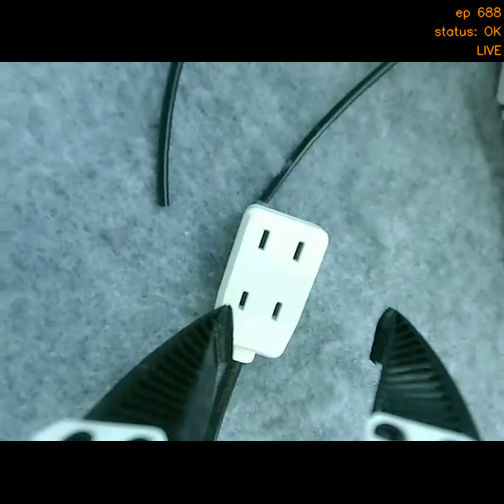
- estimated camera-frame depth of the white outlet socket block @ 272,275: 12.1 cm
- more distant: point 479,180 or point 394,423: point 479,180
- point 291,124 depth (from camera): 12.9 cm
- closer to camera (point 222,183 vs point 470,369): point 222,183
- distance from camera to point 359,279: 14.2 cm
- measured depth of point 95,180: 12.4 cm
